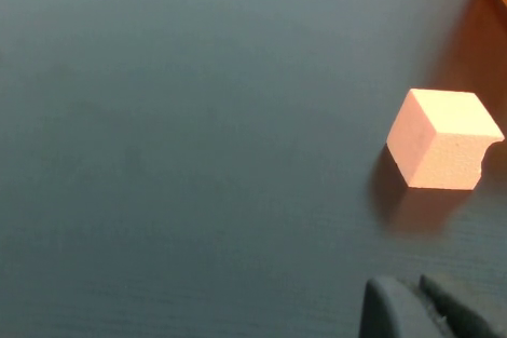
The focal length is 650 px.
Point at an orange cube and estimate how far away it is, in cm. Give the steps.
Location: (442, 139)
Edges: (389, 135), (492, 144)
Span in the image = √((492 - 389)² + (144 - 135)²) = 103 px
Actual span ≈ 5.1 cm
Depth = focal length · actual span / span in the image = 650 · 5.1 / 103 = 32.2 cm
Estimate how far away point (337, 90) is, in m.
0.40
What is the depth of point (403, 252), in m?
0.30
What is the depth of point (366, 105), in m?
0.39
